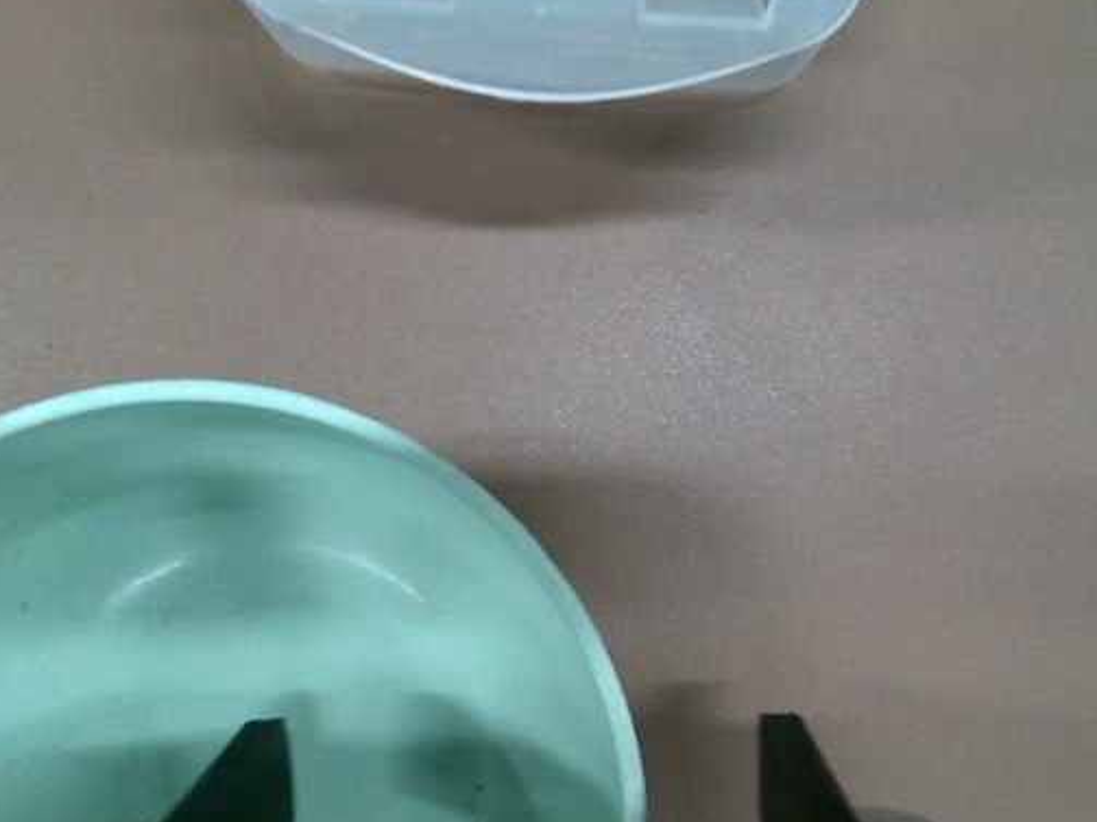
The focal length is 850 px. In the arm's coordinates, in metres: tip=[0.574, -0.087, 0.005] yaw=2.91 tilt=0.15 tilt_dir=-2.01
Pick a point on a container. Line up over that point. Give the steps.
Container: pixel (555, 3)
Spot straight below the gripper: (525, 737)
Gap right in the image ≈ 0.007 m
Gap up in the image ≈ 0.115 m
Image right, in the arm's axes = (cos(yaw), sin(yaw)) = (cos(2.91), sin(2.91)) = (-0.973, 0.230)
Image up, in the arm's axes = (-sin(yaw), cos(yaw)) = (-0.230, -0.973)
Move = gap right × image right + gap up × image up = 0.007 × (-0.973, 0.230) + 0.115 × (-0.230, -0.973) = (-0.033, -0.110) m
New position = tip + move = (0.574, -0.087) + (-0.033, -0.110) = (0.541, -0.197) m
Length of the move = √((-0.033)² + (-0.110)²) = 0.115 m
Lined up already (within 0.02 m)? 0.115 ≥ 0.02, so no
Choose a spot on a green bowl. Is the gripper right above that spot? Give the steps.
Green bowl: pixel (127, 570)
Spot straight below the gripper: (525, 737)
Gap right in the image ≈ -0.076 m
Gap up in the image ≈ 0.034 m
Image right, in the arm's axes = (cos(yaw), sin(yaw)) = (cos(2.91), sin(2.91)) = (-0.973, 0.230)
Image up, in the arm's axes = (-sin(yaw), cos(yaw)) = (-0.230, -0.973)
Move = gap right × image right + gap up × image up = -0.076 × (-0.973, 0.230) + 0.034 × (-0.230, -0.973) = (0.066, -0.051) m
New position = tip + move = (0.574, -0.087) + (0.066, -0.051) = (0.640, -0.138) m
Length of the move = √(0.066² + (-0.051)²) = 0.083 m
Lined up (within 0.02 m)? 0.083 ≥ 0.02, so no
